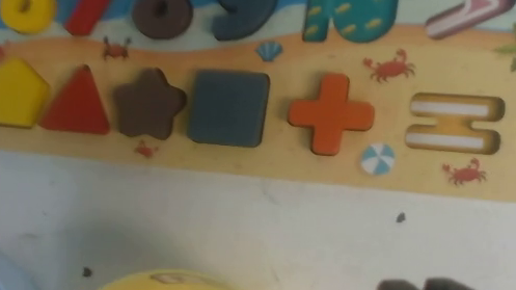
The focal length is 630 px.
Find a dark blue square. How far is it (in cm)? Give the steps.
Location: (228, 106)
Edges: (225, 145), (232, 70)
Size in the image = √((232 - 225)² + (145 - 70)²) = 75 px
True size ≈ 3.4 cm
Distance from the camera = focal length × true size / size in the image = 630 × 3.4 / 75 = 28.6 cm
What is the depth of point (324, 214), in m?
0.276
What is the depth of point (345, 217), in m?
0.273
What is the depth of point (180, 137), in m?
0.298
